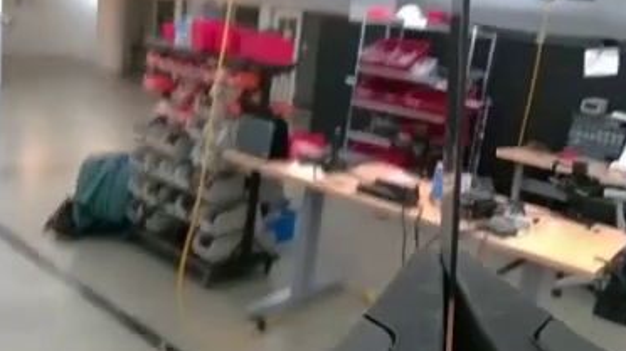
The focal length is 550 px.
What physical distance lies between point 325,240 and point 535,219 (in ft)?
6.174

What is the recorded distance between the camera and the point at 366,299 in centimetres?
312.6

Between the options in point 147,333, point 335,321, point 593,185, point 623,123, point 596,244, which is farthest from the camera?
point 623,123

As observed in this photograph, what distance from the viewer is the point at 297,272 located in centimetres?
301.3

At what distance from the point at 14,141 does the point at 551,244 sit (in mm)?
5211

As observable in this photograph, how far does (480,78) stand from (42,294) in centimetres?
398.9

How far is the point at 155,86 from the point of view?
3.555m

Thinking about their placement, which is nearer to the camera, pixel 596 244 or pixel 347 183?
pixel 596 244

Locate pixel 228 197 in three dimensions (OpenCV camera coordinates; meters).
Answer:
(-0.453, 0.123, 3.105)

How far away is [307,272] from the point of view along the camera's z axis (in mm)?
3011

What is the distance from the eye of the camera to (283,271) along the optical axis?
3.380 meters

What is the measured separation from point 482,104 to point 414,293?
5.278m

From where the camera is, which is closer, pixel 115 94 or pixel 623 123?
pixel 623 123

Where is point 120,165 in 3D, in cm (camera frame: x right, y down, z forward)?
(-117.7, -6.0, 359.5)

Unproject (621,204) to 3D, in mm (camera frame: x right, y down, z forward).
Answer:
(1857, 172, 3043)

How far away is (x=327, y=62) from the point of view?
5.931 meters

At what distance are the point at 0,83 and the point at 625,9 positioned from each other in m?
6.337

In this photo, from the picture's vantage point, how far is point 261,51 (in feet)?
9.804

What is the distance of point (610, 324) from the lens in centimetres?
306.9

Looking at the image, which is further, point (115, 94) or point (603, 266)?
point (115, 94)

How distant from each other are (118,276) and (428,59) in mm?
3581

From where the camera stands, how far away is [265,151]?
108.41 inches

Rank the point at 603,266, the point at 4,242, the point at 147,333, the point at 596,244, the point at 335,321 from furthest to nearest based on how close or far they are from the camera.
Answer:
the point at 4,242 → the point at 335,321 → the point at 147,333 → the point at 596,244 → the point at 603,266
